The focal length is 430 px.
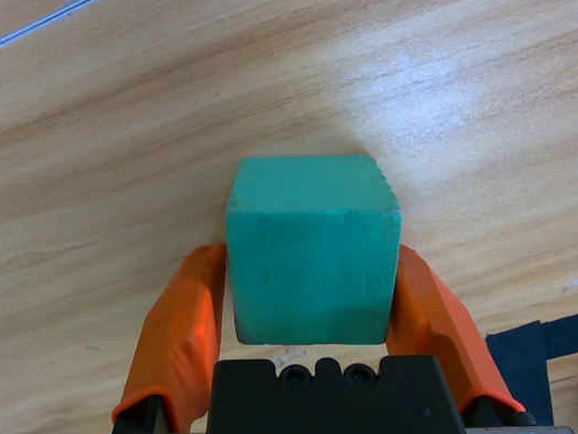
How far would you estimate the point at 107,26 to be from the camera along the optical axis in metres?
0.118

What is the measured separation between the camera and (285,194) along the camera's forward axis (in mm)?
104

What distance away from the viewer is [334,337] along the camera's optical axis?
112 millimetres

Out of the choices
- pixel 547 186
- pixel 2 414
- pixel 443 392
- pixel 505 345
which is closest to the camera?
pixel 443 392

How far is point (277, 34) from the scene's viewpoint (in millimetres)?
119

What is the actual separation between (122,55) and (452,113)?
96 millimetres

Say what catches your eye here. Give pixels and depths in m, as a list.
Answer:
- green cube (312, 249): 0.100 m

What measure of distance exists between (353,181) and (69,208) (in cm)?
9.6

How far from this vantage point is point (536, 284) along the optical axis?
155 mm

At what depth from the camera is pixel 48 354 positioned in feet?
0.562

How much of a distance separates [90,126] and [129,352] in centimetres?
9.2

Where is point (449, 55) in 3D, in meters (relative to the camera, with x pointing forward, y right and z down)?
(0.122, 0.044, -0.044)

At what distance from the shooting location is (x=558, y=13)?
0.384ft

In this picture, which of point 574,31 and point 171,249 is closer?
point 574,31

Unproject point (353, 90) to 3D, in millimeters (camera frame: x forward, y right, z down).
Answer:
(126, 18, -36)

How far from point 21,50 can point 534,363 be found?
0.210 m

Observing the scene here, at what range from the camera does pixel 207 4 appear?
11.6cm
